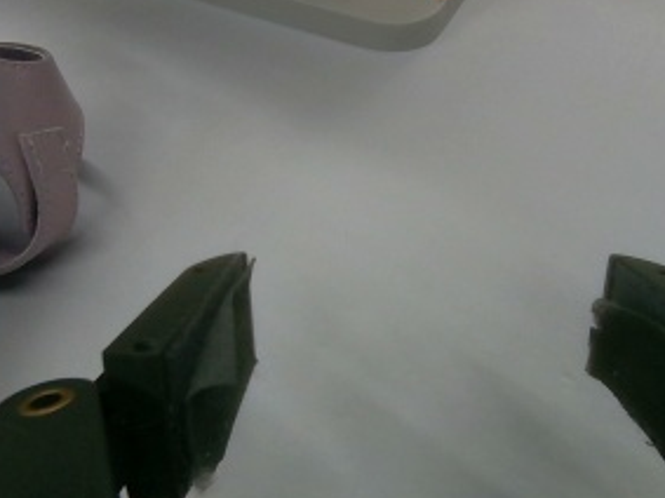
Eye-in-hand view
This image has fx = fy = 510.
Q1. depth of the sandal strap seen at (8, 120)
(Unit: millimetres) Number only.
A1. 128

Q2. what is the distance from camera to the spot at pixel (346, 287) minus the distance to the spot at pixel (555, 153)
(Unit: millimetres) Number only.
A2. -27

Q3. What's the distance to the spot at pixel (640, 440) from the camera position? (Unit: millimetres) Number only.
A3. 117

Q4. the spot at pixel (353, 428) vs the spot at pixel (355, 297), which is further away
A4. spot at pixel (355, 297)

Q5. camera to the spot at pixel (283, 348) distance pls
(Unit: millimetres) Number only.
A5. 138

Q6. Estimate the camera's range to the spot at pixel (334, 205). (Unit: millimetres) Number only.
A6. 165

